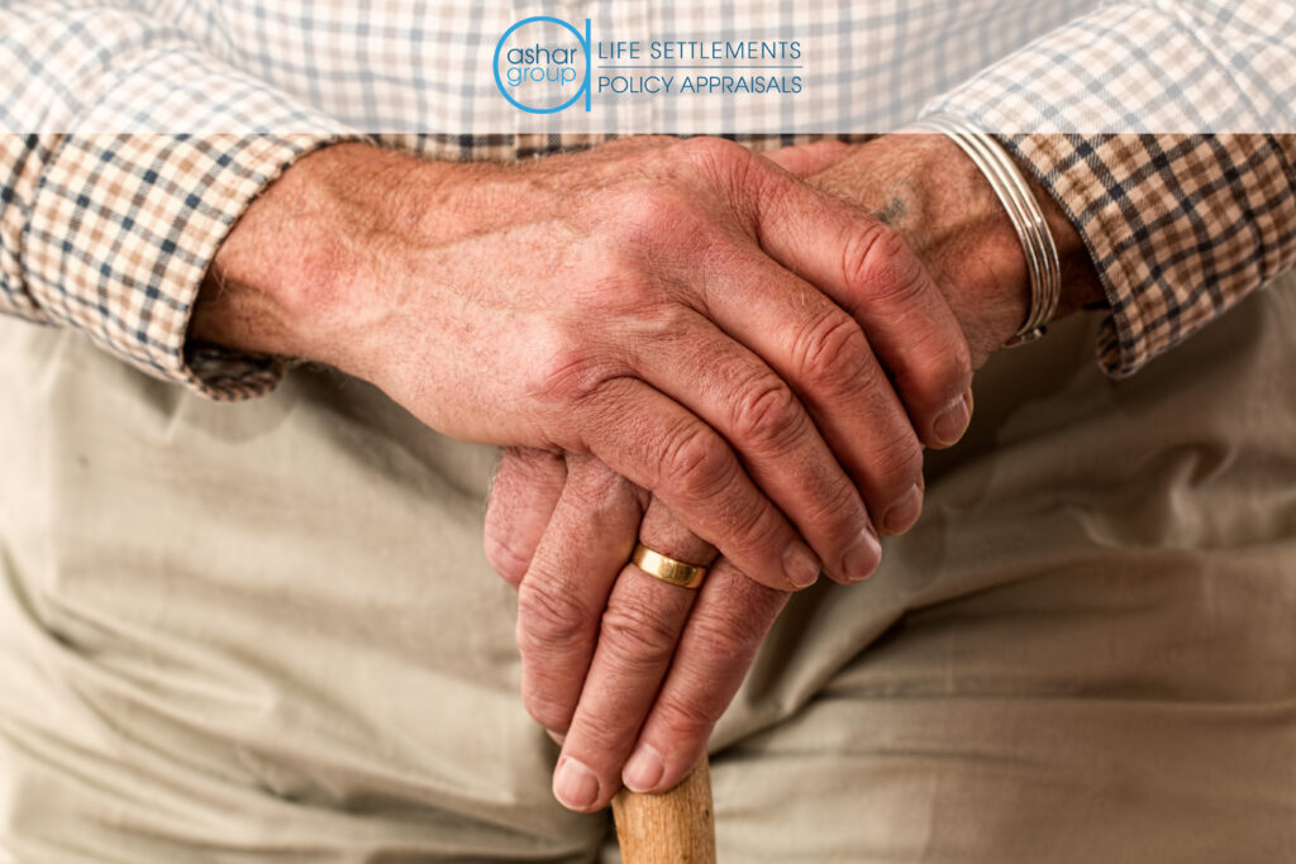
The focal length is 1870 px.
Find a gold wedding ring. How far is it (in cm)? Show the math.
Location: (667, 568)
Endpoints: (630, 555), (701, 581)
Span in the image = sqrt((701 - 630)^2 + (581 - 555)^2) = 76 px
Real span: about 2.2 cm
Distance from the camera = focal length * real span / span in the image = 1870 * 2.2 / 76 = 54.1 cm
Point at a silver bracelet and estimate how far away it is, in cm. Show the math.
Location: (1018, 215)
Endpoints: (958, 117), (1051, 319)
Span in the image = sqrt((1051 - 958)^2 + (319 - 117)^2) = 222 px
Real span: about 6.7 cm
Distance from the camera = focal length * real span / span in the image = 1870 * 6.7 / 222 = 56.4 cm
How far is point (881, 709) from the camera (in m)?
0.610
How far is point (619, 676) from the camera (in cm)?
54.2
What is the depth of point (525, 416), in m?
0.535
